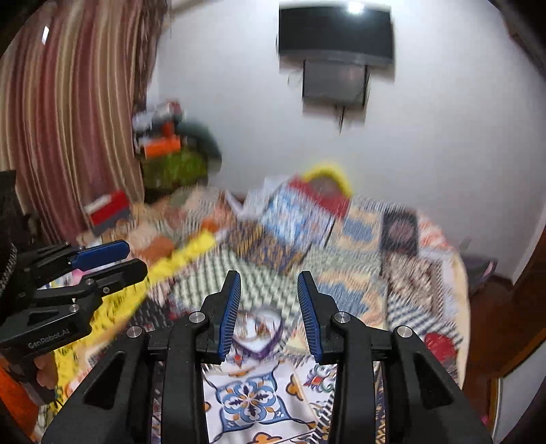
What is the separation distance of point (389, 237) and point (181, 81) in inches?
78.29

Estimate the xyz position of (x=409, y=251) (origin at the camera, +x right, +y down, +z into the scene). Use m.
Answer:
(0.462, 0.082, 0.562)

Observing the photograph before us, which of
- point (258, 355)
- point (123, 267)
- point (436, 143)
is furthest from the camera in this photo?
point (436, 143)

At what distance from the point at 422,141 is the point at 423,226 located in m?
0.766

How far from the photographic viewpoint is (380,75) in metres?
0.894

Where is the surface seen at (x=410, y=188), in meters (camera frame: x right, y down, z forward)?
(0.966, -0.251, 1.154)

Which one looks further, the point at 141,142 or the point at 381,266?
the point at 141,142

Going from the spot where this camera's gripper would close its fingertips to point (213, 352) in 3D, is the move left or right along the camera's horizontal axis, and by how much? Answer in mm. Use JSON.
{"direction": "left", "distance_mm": 19}

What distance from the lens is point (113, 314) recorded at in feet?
1.470

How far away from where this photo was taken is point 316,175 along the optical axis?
4.604ft

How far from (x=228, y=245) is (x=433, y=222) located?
143.3 cm

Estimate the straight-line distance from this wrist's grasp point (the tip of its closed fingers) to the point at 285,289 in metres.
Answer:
0.309

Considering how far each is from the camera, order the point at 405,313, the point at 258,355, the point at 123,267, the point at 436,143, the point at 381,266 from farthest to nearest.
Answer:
the point at 436,143
the point at 381,266
the point at 405,313
the point at 258,355
the point at 123,267

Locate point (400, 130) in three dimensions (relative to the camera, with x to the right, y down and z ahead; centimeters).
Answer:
(83.2, -59.0, 101.9)

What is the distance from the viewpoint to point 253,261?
53.1 centimetres

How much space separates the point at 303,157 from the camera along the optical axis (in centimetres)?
141.2

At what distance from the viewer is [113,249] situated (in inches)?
5.98

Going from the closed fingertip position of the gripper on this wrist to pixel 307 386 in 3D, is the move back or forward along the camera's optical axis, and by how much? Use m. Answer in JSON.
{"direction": "forward", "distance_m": 0.094}

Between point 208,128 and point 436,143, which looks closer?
point 436,143

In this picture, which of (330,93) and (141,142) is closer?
(330,93)

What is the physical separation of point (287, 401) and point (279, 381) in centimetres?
3.3

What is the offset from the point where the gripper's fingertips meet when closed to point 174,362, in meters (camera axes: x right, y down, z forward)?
(-0.030, 0.006, -0.078)

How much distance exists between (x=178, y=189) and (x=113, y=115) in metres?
0.978

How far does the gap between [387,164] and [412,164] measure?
0.588 feet

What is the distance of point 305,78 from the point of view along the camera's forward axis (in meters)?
1.059

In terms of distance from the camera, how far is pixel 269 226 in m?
0.604

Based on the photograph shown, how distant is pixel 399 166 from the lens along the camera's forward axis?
44.50 inches
